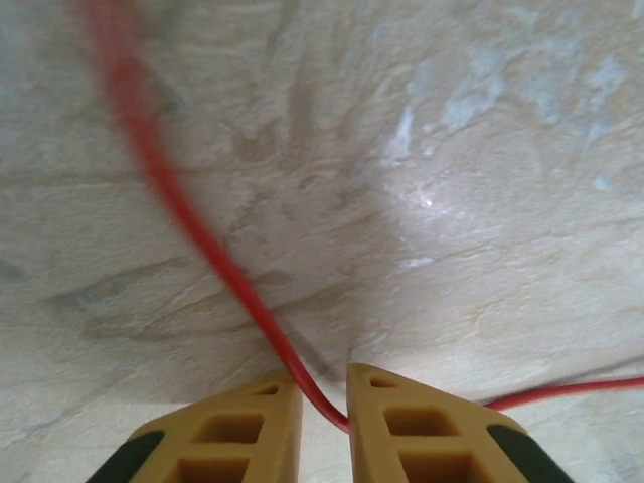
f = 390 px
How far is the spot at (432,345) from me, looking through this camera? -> approximately 0.094 metres
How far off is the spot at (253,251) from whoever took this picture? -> approximately 0.067 metres
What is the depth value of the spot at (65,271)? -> approximately 0.063 metres
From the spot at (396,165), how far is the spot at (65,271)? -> approximately 0.056 metres
